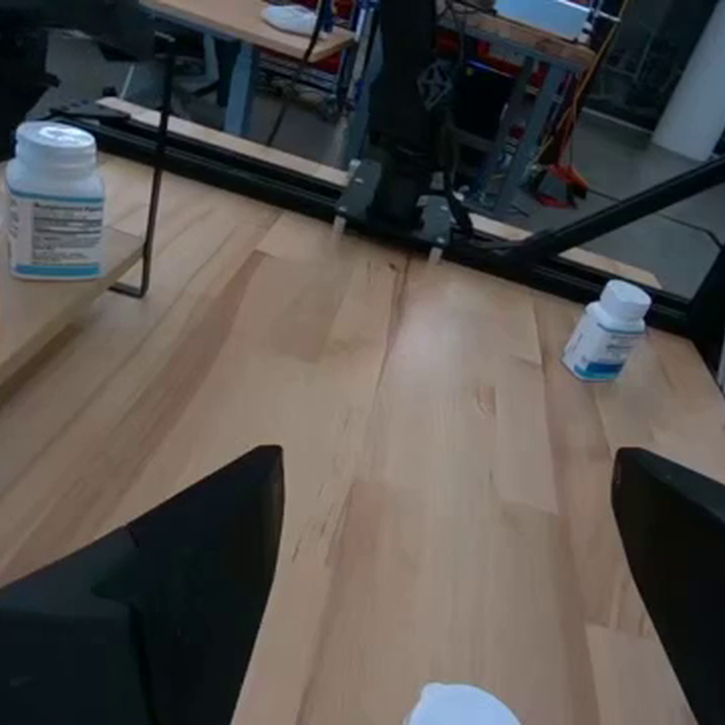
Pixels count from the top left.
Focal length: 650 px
Prompt: Can the hand, opened 6cm, get around the white medicine bottle near <609, 331>?
A: No
B: Yes
Response: B

Prompt: How long would the white medicine bottle near <609, 331> be if I held it up to a ruler?
A: 9cm
B: 5cm
Response: A

